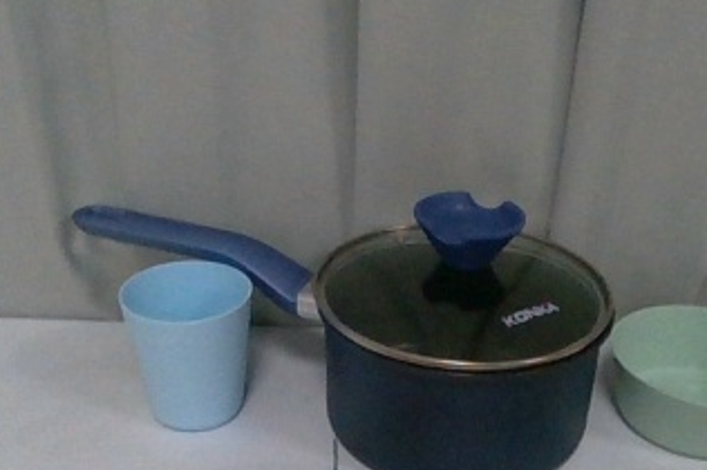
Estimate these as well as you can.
Prompt: Report the longest visible dimension of the light blue cup seen at [200, 374].
Response: 10.1 cm

Prompt: Determine whether the light blue cup seen at [200, 374] is narrower than 9 cm.
Response: yes

